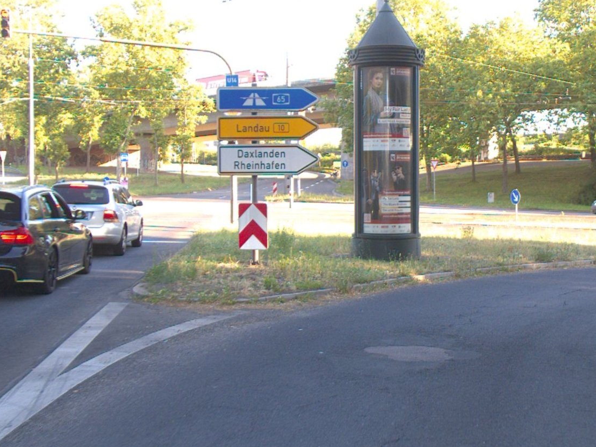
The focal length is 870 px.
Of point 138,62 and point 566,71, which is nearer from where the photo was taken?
point 566,71

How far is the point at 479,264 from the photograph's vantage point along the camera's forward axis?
716 inches

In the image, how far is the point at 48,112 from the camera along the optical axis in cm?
7984

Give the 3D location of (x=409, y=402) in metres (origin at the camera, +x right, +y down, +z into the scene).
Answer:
(0.86, 1.31, 6.73)

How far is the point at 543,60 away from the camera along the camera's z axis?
6135 centimetres

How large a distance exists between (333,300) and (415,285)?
2762mm

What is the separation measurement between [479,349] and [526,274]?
31.0 feet

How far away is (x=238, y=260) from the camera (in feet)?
50.0

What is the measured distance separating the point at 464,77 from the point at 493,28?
4005mm

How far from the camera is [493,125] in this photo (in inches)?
2387

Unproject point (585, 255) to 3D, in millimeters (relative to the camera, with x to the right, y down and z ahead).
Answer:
(7181, 778, 21518)

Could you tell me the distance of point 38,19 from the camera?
3030 inches

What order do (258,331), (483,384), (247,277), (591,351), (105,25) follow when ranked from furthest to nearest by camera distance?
(105,25) → (247,277) → (258,331) → (591,351) → (483,384)

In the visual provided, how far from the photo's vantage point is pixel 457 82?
6344cm

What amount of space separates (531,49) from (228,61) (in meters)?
43.1

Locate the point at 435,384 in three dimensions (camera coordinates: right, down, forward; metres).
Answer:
(1.16, 1.30, 7.38)

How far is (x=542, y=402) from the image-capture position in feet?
22.7

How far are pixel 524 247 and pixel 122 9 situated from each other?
212ft

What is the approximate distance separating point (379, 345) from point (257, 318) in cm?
201

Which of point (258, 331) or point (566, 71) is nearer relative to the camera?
point (258, 331)

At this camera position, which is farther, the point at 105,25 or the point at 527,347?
the point at 105,25

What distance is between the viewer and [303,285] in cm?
1301

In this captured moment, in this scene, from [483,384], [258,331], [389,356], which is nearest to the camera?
[483,384]
